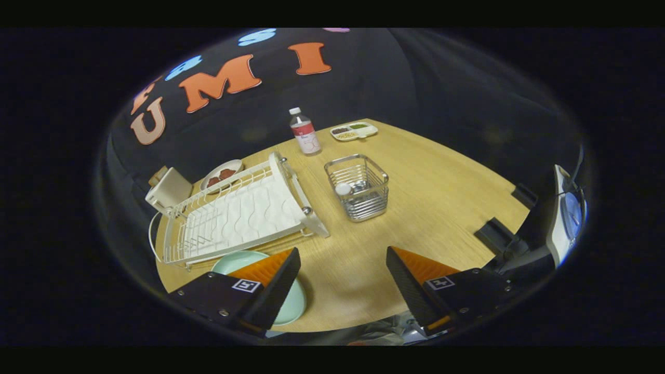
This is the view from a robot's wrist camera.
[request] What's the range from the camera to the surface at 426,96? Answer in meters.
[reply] 0.684 m
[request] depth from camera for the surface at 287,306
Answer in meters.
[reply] 0.180 m
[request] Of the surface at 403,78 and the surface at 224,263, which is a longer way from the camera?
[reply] the surface at 403,78
